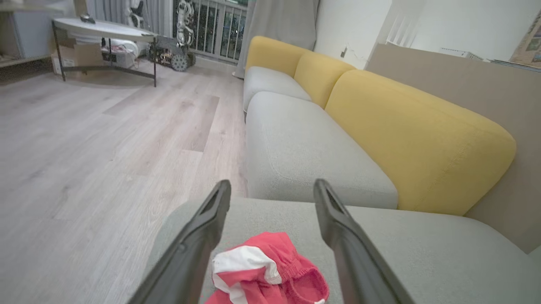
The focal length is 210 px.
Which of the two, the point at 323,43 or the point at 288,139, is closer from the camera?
the point at 288,139

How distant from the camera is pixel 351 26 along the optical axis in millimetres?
2087

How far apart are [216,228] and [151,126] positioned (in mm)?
1561

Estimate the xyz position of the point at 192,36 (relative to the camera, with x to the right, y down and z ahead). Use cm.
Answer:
(-104.9, -157.7, 284.6)

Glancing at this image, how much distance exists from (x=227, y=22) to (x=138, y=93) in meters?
2.125

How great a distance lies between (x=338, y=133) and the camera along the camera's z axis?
1.139 m

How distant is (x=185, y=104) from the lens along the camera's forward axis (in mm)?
1884

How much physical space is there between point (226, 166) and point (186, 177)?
24.4 cm

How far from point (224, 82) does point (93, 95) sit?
155.3 cm

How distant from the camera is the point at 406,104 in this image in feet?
3.080

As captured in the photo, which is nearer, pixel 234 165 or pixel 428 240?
pixel 428 240

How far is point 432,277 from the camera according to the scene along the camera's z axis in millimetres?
459

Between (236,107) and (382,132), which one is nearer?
(382,132)

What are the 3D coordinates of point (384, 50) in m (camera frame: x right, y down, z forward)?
(0.850, -0.758, 1.552)

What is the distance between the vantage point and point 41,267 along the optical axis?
0.591 meters

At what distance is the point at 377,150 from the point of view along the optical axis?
101.7 centimetres

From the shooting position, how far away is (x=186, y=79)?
2.539 m

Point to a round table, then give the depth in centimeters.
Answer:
(102, 29), 165.4 centimeters
